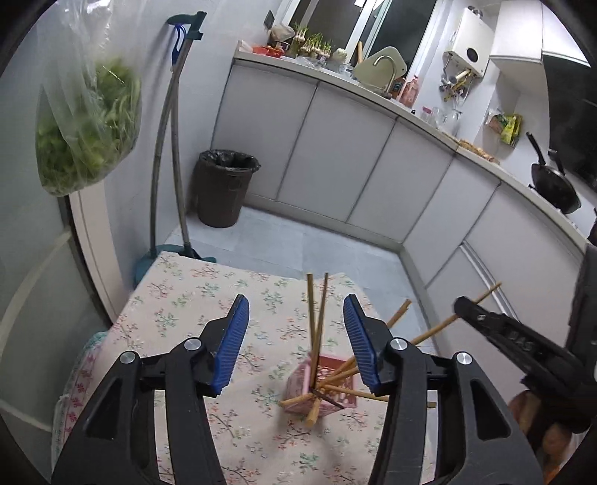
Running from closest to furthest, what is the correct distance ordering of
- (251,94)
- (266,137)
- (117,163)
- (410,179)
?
(117,163)
(251,94)
(266,137)
(410,179)

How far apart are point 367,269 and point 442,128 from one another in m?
1.113

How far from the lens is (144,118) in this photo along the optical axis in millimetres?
410

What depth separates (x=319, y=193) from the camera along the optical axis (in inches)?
45.84

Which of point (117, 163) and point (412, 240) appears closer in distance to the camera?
point (117, 163)

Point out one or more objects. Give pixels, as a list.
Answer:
- pink basket (338, 397)

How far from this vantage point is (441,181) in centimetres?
106.6

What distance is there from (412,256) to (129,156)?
1.355 m

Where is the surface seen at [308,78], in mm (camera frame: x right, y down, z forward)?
(45, -724, 819)

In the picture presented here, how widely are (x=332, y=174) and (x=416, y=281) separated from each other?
72.2 cm

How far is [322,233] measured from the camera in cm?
127.6

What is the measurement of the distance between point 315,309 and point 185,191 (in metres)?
0.766

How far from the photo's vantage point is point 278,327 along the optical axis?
41.1 cm

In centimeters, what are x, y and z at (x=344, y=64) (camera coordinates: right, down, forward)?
(31.1, -122.1, 119.5)

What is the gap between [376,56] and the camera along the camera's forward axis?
0.950 metres

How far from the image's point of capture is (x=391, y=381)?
0.064m

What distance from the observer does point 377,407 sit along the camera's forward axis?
0.330 metres

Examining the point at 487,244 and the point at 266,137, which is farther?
the point at 266,137
